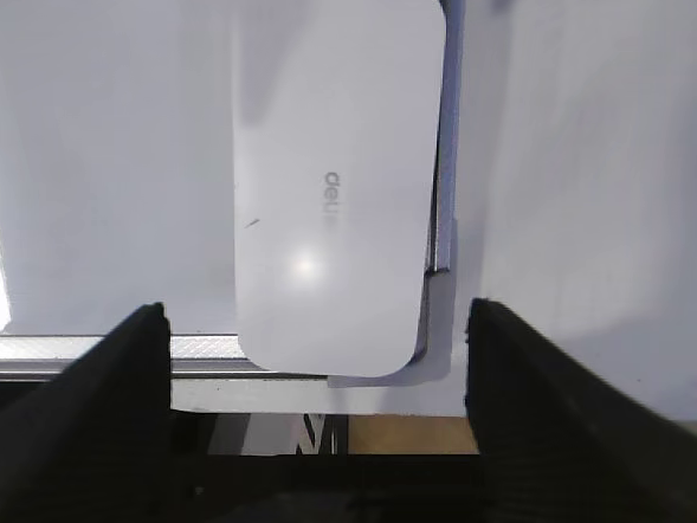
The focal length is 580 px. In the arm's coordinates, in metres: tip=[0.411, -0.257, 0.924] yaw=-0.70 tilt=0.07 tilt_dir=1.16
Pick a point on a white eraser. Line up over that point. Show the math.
White eraser: pixel (337, 168)
Where the gripper would land: (315, 226)
Gap right in the image ≈ 0.007 m
Gap up in the image ≈ 0.018 m
Image right, in the arm's axes = (cos(yaw), sin(yaw)) = (cos(-0.70), sin(-0.70)) = (0.765, -0.644)
Image up, in the arm's axes = (-sin(yaw), cos(yaw)) = (0.644, 0.765)
Move = gap right × image right + gap up × image up = 0.007 × (0.765, -0.644) + 0.018 × (0.644, 0.765) = (0.017, 0.009) m
New position = tip + move = (0.411, -0.257) + (0.017, 0.009) = (0.428, -0.248) m
Length of the move = √(0.017² + 0.009²) = 0.019 m
Lined up to begin with (within 0.02 m)? 0.019 < 0.02, so yes
